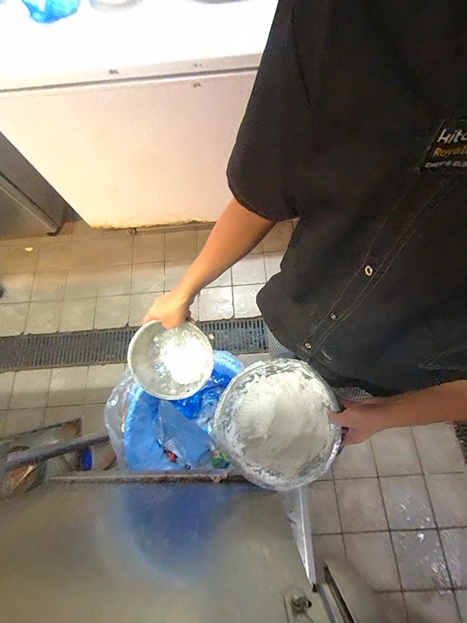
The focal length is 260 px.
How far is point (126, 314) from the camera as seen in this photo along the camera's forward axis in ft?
5.070

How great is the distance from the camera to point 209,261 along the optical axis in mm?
477

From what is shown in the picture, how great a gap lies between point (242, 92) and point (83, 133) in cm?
80.5

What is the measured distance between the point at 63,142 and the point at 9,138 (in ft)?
0.709

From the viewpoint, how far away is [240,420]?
0.637 m

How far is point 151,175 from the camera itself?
1333 millimetres

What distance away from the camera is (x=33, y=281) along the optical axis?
1.588 m

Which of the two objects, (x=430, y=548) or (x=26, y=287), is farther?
(x=26, y=287)

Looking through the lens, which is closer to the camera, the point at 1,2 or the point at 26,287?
the point at 1,2

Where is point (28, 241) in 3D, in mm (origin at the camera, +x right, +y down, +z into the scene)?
(-1364, -464, 1715)

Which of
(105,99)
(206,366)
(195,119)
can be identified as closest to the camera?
(206,366)

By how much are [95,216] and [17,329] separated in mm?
838

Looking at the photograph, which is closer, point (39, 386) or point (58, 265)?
point (39, 386)

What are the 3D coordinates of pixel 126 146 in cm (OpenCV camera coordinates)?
(-47.7, -73.4, 114.9)

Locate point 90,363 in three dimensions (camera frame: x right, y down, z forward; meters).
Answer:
(-0.804, 0.290, 1.451)

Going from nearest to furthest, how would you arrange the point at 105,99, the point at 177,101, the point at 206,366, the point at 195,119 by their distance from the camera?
the point at 206,366 < the point at 105,99 < the point at 177,101 < the point at 195,119

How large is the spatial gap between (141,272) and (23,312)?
76.4cm

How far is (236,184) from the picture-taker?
0.411 m

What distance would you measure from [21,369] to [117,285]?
0.693 meters

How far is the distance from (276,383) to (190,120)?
1.246 m

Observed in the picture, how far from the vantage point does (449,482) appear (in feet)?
4.114

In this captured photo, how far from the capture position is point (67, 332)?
5.046 ft

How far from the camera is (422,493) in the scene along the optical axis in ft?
4.069
